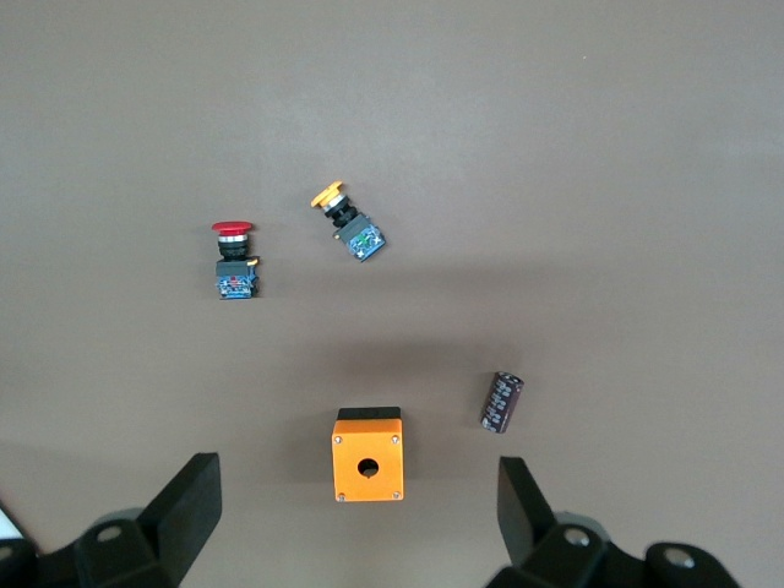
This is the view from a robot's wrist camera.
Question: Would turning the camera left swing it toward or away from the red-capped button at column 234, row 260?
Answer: toward

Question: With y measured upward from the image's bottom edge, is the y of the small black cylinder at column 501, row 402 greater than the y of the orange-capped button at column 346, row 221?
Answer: no

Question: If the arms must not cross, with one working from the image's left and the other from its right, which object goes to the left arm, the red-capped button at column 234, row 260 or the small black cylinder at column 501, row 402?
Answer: the red-capped button

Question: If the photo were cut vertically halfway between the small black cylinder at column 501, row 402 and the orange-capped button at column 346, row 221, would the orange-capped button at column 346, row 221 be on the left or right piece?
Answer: left

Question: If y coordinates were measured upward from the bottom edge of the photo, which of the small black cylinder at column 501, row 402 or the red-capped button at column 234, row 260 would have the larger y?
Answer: the red-capped button

